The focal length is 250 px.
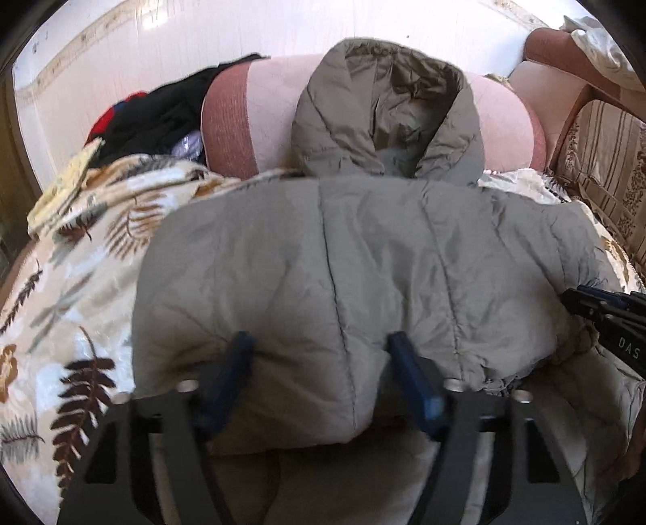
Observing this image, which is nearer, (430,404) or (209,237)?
(430,404)

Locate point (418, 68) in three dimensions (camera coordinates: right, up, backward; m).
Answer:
(0.152, 0.312, -0.269)

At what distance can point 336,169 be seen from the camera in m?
0.24

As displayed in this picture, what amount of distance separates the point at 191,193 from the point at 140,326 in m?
0.29

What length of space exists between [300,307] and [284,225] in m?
0.06

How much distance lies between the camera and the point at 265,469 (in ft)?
0.30

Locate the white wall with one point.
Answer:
(162, 49)

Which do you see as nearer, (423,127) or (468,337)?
(468,337)

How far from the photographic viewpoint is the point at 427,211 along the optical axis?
156 mm

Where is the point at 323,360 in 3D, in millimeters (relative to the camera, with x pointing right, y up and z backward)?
(1, -38, -99)

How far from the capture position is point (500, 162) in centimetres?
40.8

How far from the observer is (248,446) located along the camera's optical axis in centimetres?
9.1

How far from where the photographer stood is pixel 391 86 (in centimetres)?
30.2

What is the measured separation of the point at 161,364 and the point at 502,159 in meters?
0.64

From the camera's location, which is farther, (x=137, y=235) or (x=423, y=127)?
(x=423, y=127)

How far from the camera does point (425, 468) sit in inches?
3.34

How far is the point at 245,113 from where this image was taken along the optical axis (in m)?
0.34

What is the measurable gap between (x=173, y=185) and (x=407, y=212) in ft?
1.22
